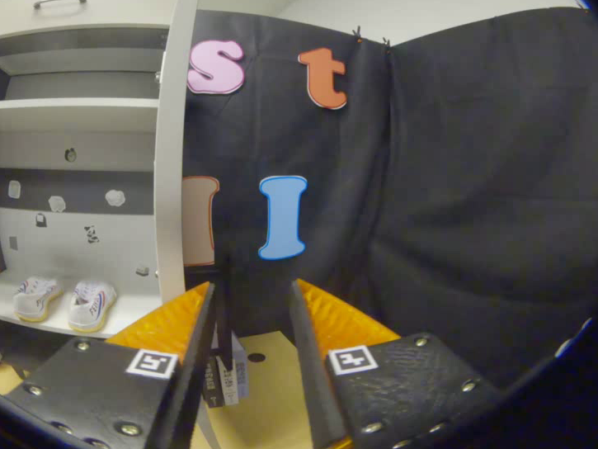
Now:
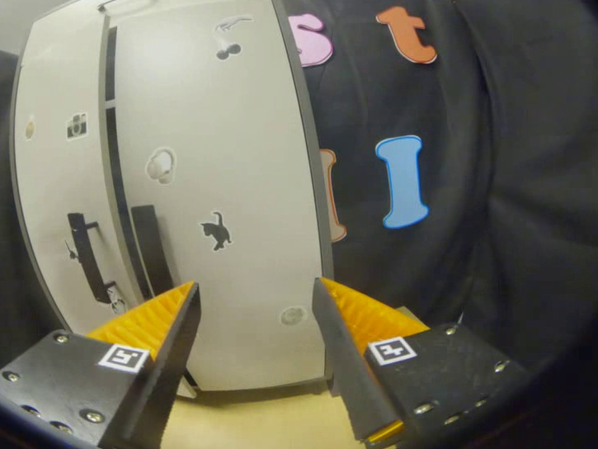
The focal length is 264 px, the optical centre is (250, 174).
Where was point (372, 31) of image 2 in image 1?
[289, 69]
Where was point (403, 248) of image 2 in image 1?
[275, 279]
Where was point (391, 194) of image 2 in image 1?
[268, 228]
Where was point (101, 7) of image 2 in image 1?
[37, 4]
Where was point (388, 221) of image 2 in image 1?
[262, 252]
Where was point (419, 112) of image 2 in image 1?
[312, 155]
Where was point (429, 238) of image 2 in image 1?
[303, 273]
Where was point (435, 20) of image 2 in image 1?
[360, 67]
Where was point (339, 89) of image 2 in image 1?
[237, 121]
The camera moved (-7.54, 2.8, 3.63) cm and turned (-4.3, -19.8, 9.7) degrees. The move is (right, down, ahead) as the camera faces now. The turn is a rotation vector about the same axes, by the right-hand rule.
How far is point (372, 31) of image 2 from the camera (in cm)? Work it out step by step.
In image 1: (289, 69)
Lens distortion: too large to triangulate
Estimated depth ≈ 70.0 cm
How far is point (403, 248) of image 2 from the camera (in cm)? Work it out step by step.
In image 1: (275, 279)
Lens distortion: too large to triangulate
Estimated depth ≈ 74.0 cm
